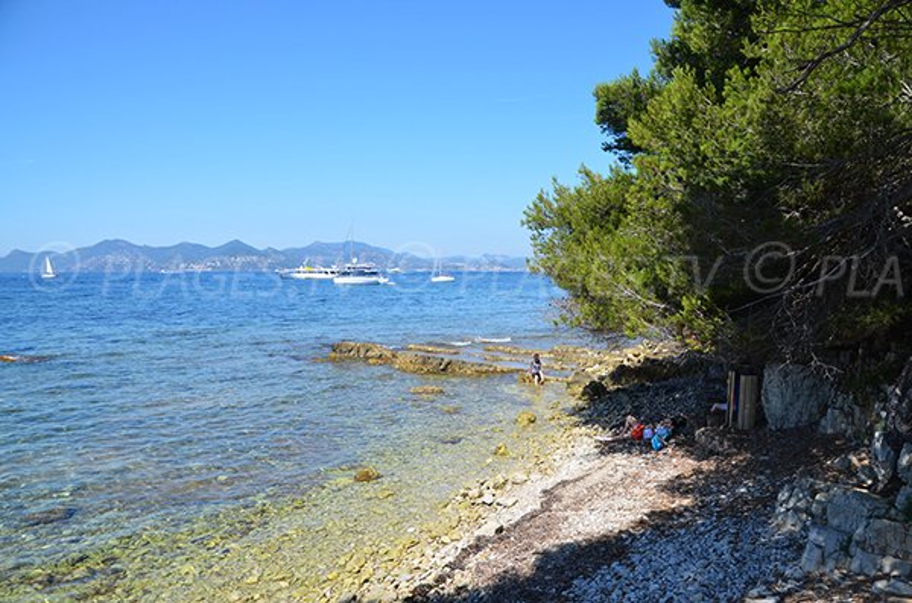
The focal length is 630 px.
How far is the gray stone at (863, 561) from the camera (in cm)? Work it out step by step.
Edge pixels: (850, 558), (880, 566)
Physical span ≈ 32.4 cm
Span in the image = √((880 − 850)² + (566 − 558)²) = 31 px
Depth = focal length × physical span ÷ span in the image = 630 × 32.4 ÷ 31 = 658.5 cm
